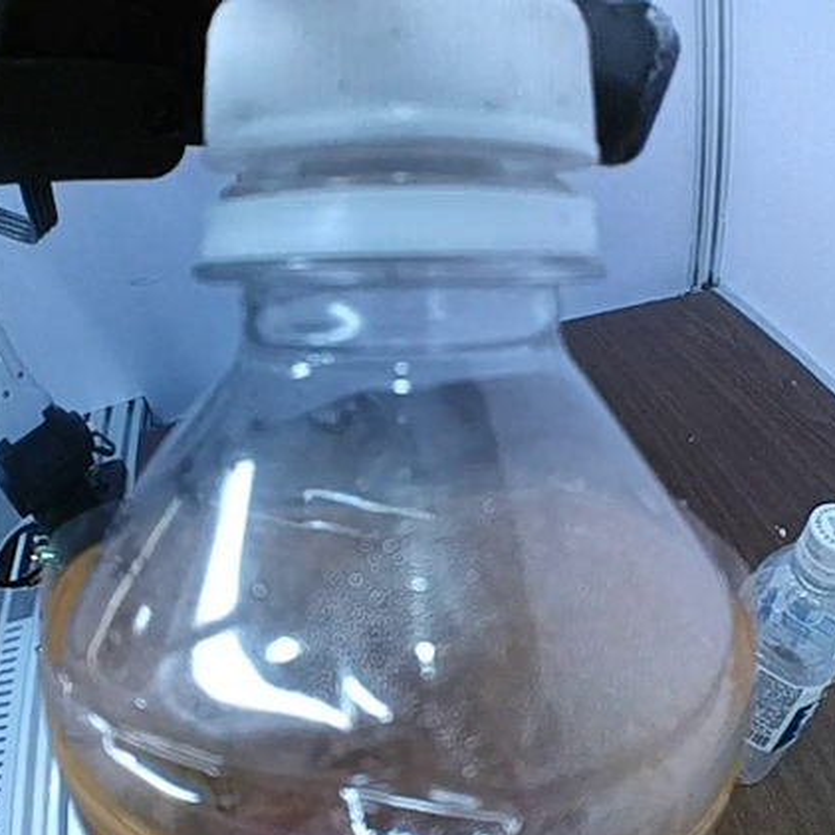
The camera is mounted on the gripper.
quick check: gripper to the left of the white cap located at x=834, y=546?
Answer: Yes
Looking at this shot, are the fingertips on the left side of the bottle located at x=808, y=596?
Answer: Yes
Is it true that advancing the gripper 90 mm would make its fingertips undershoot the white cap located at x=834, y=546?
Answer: Yes
